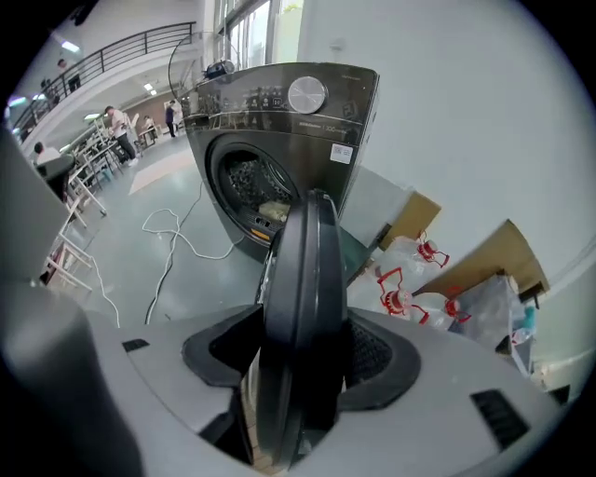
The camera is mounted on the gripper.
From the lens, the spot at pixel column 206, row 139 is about 34.3 centimetres away.
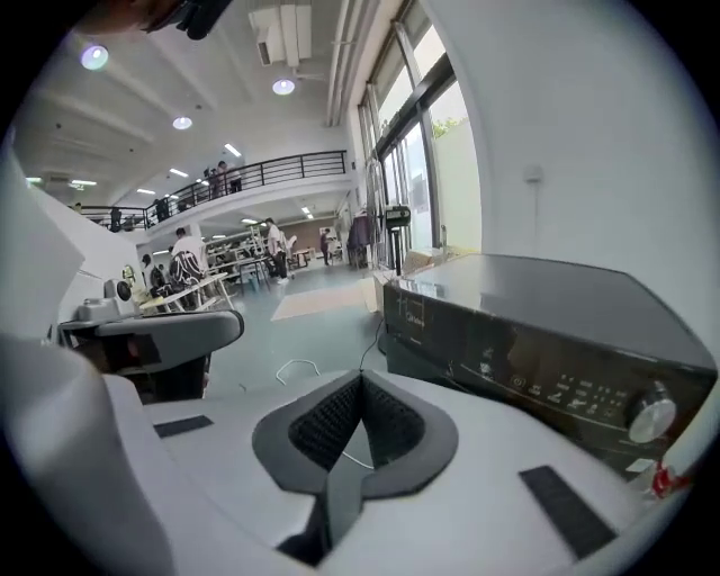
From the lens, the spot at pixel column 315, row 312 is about 225.1 centimetres away.
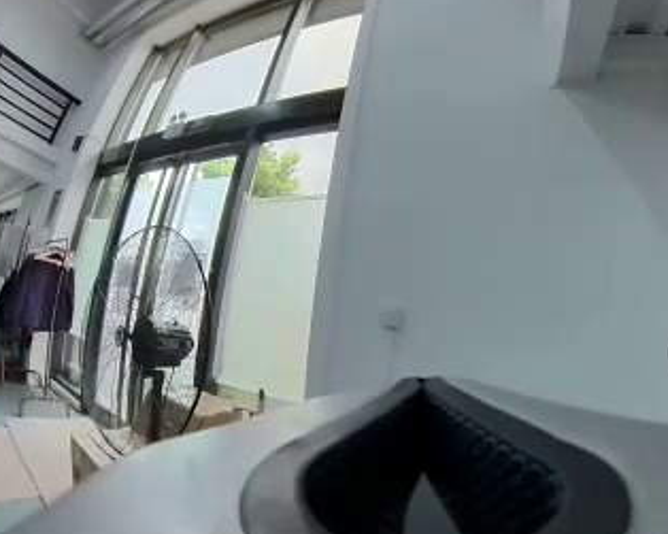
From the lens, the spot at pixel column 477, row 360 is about 114.6 centimetres away.
